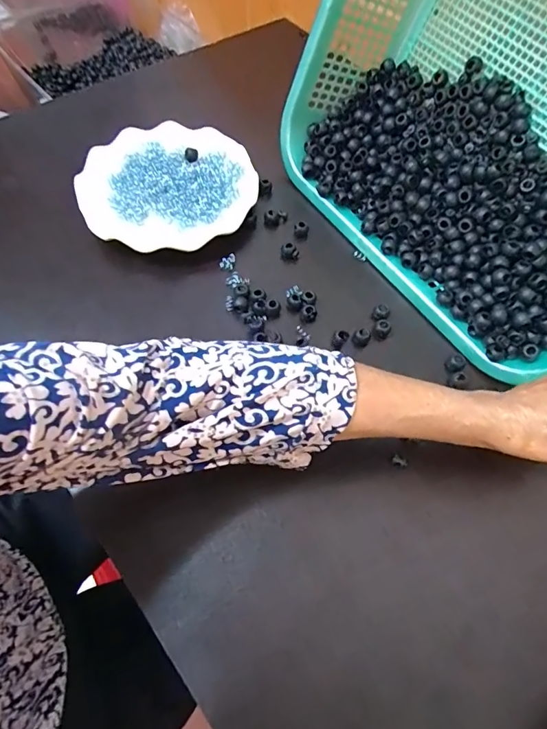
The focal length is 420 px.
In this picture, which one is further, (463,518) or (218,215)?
(218,215)

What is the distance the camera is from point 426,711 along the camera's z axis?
288 mm

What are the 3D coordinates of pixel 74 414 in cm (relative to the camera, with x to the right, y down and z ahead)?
(-9.7, 2.4, 20.8)

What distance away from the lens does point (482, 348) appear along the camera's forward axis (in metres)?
0.387

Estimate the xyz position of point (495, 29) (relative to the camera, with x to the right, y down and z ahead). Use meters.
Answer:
(0.200, -0.301, 0.382)

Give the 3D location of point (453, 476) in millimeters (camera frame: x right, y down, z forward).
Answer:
(149, 92, 351)

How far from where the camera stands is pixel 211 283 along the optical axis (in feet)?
1.477

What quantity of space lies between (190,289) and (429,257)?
245 mm

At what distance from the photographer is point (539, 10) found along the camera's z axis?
35.7cm

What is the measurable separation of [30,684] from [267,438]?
283 millimetres

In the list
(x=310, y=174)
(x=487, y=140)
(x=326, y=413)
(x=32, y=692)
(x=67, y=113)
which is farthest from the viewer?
(x=67, y=113)

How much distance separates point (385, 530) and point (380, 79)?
450 millimetres

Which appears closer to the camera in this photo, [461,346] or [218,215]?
[461,346]

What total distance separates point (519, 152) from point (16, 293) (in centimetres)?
51.9

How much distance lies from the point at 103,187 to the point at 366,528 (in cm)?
41.9

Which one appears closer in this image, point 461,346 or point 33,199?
point 461,346

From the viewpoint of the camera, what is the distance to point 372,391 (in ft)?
0.910

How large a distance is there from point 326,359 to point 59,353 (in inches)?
6.11

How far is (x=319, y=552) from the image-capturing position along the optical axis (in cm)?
32.5

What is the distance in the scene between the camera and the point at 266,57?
26.67 inches

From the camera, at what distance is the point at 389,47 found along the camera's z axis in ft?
1.449

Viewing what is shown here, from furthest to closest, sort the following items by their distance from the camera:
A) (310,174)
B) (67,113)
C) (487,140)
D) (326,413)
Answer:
1. (67,113)
2. (310,174)
3. (487,140)
4. (326,413)

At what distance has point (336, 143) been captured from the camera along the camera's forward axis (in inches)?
18.29
